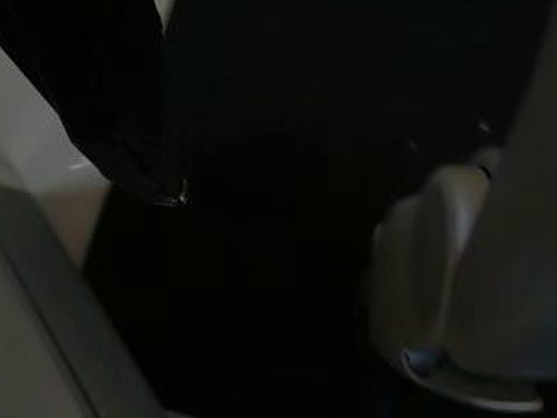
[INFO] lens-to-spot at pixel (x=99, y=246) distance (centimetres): 66.4
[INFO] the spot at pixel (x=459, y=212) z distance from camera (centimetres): 24.6
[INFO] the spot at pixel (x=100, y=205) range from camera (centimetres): 67.8
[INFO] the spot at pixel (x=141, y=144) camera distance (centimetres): 9.7
